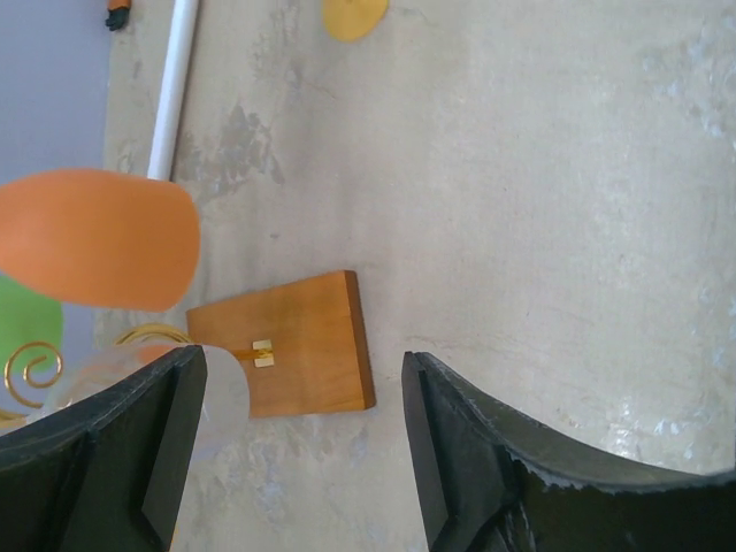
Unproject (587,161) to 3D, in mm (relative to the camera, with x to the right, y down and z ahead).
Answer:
(150, -79, 355)

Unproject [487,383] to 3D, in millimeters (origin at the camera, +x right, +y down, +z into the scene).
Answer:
(88, 81, 381)

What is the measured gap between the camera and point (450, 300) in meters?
0.399

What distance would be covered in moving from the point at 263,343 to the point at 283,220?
0.403 feet

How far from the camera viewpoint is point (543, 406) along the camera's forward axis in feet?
1.183

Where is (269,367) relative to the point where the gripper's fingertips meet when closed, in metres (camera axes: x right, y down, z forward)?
(-0.074, 0.062, 0.317)

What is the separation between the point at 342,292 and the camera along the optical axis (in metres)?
0.427

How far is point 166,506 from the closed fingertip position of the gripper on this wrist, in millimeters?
53

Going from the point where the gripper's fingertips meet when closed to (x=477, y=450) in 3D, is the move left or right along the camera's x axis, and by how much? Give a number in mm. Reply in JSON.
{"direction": "right", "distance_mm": 38}

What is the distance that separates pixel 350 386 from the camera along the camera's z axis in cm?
41.7

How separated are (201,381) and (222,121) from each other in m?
0.456

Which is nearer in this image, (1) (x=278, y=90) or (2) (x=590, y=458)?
(2) (x=590, y=458)

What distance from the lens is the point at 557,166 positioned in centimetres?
36.4

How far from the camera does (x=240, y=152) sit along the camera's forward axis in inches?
20.66

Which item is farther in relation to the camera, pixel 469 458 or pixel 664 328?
pixel 664 328

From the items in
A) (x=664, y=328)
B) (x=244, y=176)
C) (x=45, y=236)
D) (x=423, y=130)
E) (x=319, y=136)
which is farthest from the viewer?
(x=244, y=176)

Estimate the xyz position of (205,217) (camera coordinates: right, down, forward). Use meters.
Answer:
(-0.185, -0.066, 0.549)

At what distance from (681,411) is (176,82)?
0.568 metres

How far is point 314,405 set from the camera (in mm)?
434

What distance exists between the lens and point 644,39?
1.121ft

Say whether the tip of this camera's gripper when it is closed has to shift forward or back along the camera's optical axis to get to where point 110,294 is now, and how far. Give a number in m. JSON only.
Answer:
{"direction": "forward", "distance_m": 0.112}

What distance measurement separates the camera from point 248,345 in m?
0.478

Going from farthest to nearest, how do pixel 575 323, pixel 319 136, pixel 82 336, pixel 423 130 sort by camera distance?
pixel 82 336
pixel 319 136
pixel 423 130
pixel 575 323

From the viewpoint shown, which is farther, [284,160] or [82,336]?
[82,336]

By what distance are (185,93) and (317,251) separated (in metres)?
0.281

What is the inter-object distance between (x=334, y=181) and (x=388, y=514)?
0.295 meters

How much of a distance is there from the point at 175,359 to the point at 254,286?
0.381 m
